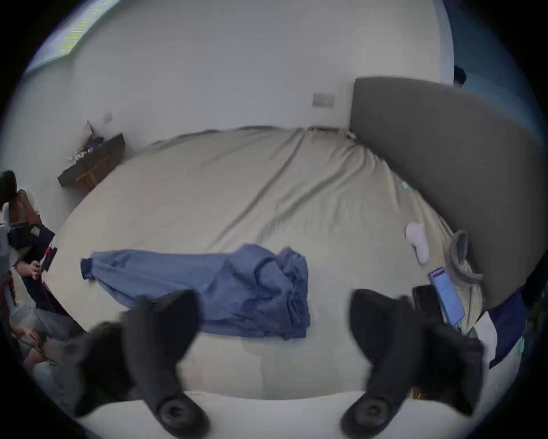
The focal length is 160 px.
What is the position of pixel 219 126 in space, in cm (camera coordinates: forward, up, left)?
(120.1, 80.5, 46.9)

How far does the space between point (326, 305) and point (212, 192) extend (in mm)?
471

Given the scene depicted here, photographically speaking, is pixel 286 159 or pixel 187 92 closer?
pixel 286 159

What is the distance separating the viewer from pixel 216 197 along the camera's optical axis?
50.2 cm

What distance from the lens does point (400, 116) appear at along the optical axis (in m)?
0.53

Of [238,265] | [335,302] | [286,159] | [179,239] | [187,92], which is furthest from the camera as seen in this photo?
[187,92]

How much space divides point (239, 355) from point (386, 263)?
1.183 ft

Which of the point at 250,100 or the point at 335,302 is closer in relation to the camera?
the point at 335,302

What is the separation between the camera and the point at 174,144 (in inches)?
41.52

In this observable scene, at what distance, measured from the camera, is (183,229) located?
0.40 meters

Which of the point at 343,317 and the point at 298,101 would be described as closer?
the point at 343,317

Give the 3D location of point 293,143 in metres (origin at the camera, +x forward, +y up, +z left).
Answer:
(0.890, 0.452, -0.116)

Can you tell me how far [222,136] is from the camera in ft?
3.49

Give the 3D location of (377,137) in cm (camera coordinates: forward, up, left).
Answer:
(78.1, 50.3, -63.6)

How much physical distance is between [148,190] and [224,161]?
374 mm

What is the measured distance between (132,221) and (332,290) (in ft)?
2.09

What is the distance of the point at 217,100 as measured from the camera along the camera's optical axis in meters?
1.04

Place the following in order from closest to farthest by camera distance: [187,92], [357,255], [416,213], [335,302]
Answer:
1. [335,302]
2. [357,255]
3. [416,213]
4. [187,92]

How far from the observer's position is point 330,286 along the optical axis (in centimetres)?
28.9

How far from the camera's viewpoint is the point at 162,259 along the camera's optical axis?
0.32m

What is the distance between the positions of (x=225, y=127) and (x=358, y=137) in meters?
1.09

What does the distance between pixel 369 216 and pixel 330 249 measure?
0.19 metres

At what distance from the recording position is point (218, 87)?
3.148ft
